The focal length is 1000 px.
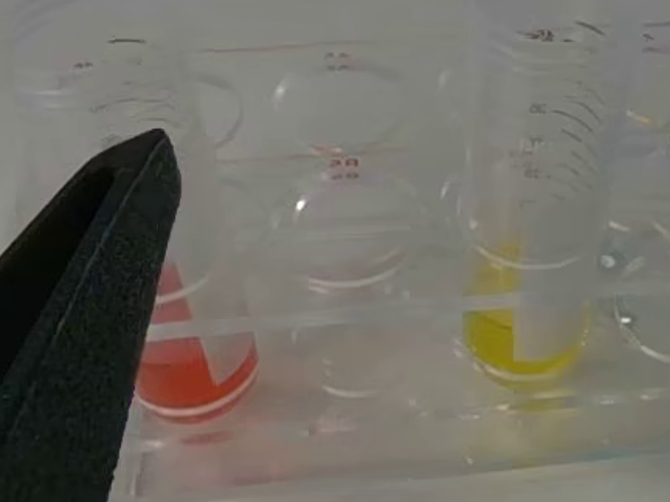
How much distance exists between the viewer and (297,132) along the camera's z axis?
0.333 metres

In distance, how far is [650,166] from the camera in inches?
12.14

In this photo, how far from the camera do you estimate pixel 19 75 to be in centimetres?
35.6

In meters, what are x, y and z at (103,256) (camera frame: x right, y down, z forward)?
(-0.022, 0.000, 0.102)

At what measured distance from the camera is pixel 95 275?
100 millimetres

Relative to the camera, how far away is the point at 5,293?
96 mm

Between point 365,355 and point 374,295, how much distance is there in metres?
0.021

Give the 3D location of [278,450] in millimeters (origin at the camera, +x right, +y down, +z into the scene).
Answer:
(-13, 49, 257)

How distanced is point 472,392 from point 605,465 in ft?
0.127

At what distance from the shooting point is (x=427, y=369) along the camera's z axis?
264mm

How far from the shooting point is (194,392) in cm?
24.1

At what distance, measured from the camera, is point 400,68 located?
0.350 meters

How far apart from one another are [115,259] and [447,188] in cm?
21.3

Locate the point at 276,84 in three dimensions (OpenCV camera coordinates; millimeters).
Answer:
(-19, -58, 349)

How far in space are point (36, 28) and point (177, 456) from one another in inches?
7.27

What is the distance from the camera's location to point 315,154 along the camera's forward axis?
0.325 meters
